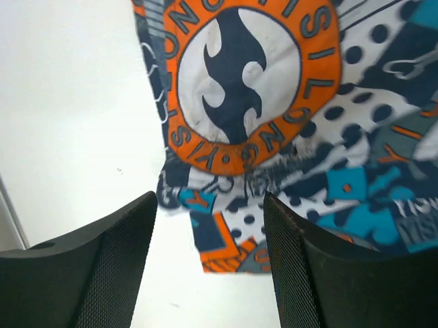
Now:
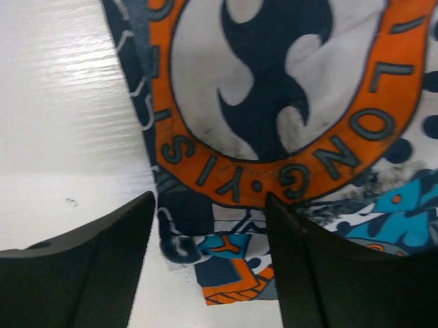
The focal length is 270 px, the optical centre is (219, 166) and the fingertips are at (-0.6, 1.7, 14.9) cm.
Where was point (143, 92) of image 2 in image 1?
[162, 99]
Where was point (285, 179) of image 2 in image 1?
[245, 155]
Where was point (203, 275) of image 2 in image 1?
[199, 238]
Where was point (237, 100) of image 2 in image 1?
[217, 104]
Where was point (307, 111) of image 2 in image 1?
[261, 110]
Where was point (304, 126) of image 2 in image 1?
[256, 119]
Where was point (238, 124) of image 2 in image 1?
[218, 119]
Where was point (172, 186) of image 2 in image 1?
[173, 159]
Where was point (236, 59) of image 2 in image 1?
[211, 78]
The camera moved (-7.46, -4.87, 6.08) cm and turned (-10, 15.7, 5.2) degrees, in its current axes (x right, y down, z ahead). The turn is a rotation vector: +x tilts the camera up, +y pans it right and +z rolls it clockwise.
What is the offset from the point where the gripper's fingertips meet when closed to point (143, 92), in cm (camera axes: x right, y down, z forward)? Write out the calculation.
In image 1: (162, 99)
Lens distortion: small
With the camera's turn undone = (162, 99) rotated by (10, -15.7, -5.2) degrees = (61, 45)
Shift in x = 61 − 143 = -82 px
Pixels from centre = 61 − 219 = -158 px
Depth = (focal length × move right − pixels from centre × move ahead) ÷ shift = (270 × (-7.46) − (-158) × 6.08) ÷ (-82) = (-2014.2 − (-960.64)) ÷ (-82) = -1053.56 ÷ (-82) = 12.8 cm
Right of the camera = (x − centre x) × depth ÷ focal length = (143 − 219) × 12.8 ÷ 270 = -3.6 cm
Down from the camera = (y − centre y) × depth ÷ focal length = (92 − 166) × 12.8 ÷ 270 = -3.5 cm
Offset = (right, down, depth) − fingertips = (-3.6, -3.5, 12.8) − (-0.6, 1.7, 14.9) = (-3.0, -5.2, -2.1) cm
Between the fingers? no
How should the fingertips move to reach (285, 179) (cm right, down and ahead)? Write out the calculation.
In image 1: (245, 155)
Lens distortion: small
With the camera's turn undone = (245, 155) rotated by (10, -15.7, -5.2) degrees = (167, 107)
Shift in x = 167 − 285 = -118 px
Pixels from centre = 167 − 219 = -52 px
Depth = (focal length × move right − pixels from centre × move ahead) ÷ shift = (270 × (-7.46) − (-52) × 6.08) ÷ (-118) = (-2014.2 − (-316.16)) ÷ (-118) = -1698.04 ÷ (-118) = 14.4 cm
Right of the camera = (x − centre x) × depth ÷ focal length = (285 − 219) × 14.4 ÷ 270 = 3.5 cm
Down from the camera = (y − centre y) × depth ÷ focal length = (179 − 166) × 14.4 ÷ 270 = 0.7 cm
Offset = (right, down, depth) − fingertips = (3.5, 0.7, 14.4) − (-0.6, 1.7, 14.9) = (4.1, -1.0, -0.5) cm
Between the fingers? maybe
